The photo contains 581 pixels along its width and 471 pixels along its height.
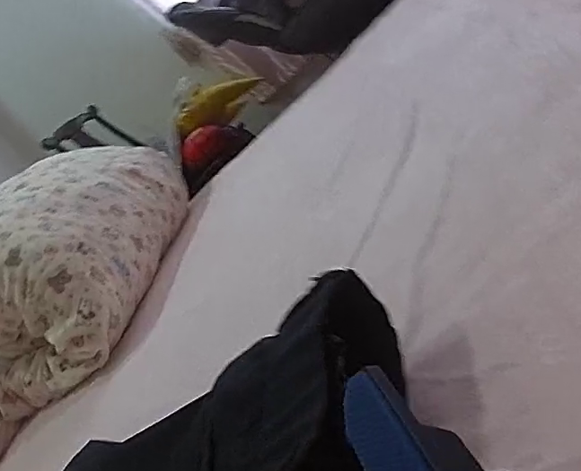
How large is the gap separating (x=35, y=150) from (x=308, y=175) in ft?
7.471

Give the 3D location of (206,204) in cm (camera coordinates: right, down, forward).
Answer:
(-18.9, -6.9, 124.2)

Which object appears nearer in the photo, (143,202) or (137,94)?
(143,202)

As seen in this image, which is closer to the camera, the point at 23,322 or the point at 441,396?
the point at 441,396

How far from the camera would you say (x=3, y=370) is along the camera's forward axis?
94.5 centimetres

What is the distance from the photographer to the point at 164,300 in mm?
897

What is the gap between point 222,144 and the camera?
1.957 meters

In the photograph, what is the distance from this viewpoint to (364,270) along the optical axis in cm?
46.4

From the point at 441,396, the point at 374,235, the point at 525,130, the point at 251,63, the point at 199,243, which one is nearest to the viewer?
the point at 441,396

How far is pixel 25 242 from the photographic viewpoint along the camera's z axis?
2.858ft

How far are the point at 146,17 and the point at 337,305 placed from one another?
2.429m

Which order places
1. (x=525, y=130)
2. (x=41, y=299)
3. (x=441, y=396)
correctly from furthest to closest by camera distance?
(x=41, y=299) > (x=525, y=130) > (x=441, y=396)

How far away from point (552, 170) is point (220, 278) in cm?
51.6

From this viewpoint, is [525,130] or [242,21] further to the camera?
[242,21]

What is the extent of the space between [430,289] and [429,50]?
0.501 metres

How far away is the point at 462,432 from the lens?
0.798ft

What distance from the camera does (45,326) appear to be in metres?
0.859

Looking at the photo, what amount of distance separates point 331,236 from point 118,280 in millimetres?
478

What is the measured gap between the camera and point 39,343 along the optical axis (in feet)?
3.083

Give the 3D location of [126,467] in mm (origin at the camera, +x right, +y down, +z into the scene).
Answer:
(-113, 172, 369)

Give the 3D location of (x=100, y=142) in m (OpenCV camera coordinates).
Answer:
(-0.823, -0.413, 2.311)

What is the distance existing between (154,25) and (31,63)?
66.8cm

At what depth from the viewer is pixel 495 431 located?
0.228 m
